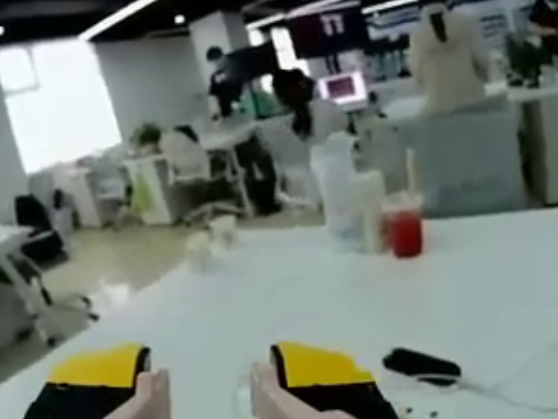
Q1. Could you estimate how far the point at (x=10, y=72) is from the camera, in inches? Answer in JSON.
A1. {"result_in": 159.8}

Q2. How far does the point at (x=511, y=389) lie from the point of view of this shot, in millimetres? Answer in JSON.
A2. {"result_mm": 407}

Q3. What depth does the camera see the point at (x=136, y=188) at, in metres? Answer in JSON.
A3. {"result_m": 4.035}

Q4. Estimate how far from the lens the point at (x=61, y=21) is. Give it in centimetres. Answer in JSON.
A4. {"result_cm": 438.8}

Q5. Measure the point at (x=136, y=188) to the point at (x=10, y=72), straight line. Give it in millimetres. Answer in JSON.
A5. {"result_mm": 2455}

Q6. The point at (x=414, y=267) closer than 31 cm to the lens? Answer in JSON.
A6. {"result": false}

